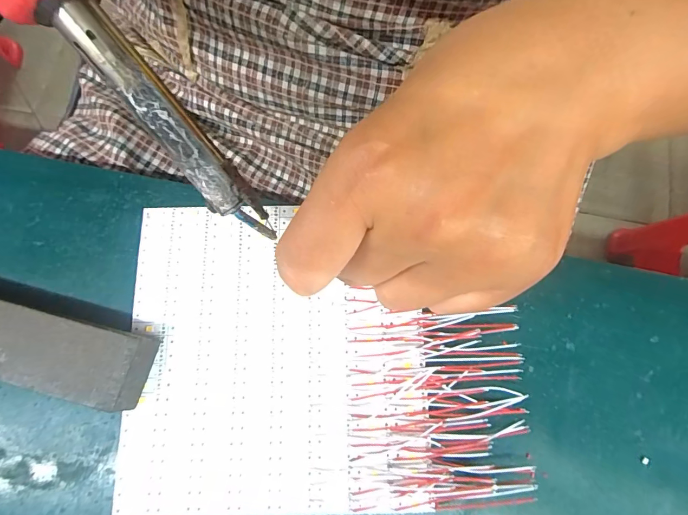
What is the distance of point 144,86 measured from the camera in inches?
5.65

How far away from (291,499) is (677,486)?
17.4cm

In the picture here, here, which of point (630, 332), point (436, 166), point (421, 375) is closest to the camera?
point (436, 166)

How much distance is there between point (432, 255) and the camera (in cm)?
11.5

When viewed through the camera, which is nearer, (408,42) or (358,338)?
(358,338)

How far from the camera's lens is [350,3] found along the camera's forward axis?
21.7 centimetres

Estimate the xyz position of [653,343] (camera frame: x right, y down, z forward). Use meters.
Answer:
(0.151, 0.042, 0.193)

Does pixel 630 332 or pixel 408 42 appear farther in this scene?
pixel 408 42

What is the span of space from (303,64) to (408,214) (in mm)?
170

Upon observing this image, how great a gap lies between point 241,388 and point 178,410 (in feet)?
0.097

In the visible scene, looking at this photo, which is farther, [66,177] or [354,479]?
[66,177]

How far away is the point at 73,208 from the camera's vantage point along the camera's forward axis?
0.208 m

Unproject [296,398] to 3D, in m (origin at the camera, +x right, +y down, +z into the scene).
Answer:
(-0.022, 0.066, 0.184)

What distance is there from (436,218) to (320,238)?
0.034 m

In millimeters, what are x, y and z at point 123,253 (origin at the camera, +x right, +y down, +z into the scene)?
(-111, -2, 201)

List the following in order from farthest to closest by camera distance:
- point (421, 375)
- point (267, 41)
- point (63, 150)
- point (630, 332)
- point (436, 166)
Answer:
point (63, 150), point (267, 41), point (630, 332), point (421, 375), point (436, 166)

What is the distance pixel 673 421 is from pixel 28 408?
0.981 ft

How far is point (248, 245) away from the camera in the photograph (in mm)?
202

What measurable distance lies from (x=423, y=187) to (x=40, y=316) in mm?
173

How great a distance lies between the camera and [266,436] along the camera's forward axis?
0.589ft

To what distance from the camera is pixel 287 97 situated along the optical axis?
0.827ft

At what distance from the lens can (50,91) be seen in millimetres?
1041

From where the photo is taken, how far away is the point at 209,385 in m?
0.185
